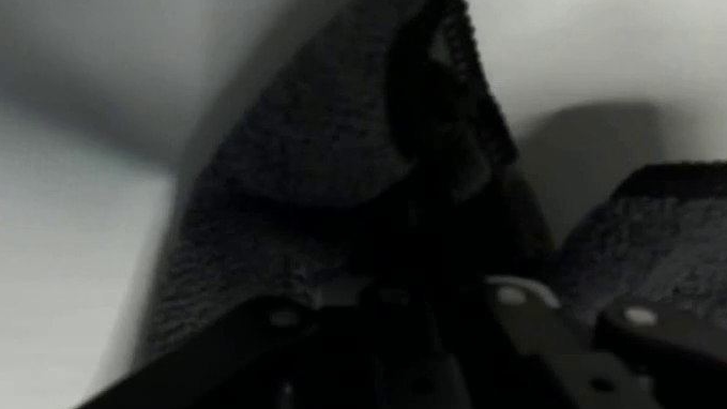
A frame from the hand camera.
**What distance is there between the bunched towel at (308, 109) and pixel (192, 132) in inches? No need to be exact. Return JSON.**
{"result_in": 1}

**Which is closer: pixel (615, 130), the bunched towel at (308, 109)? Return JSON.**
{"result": "bunched towel at (308, 109)"}

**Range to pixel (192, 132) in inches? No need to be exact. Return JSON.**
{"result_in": 6}

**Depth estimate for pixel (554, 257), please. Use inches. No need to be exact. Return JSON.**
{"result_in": 7}

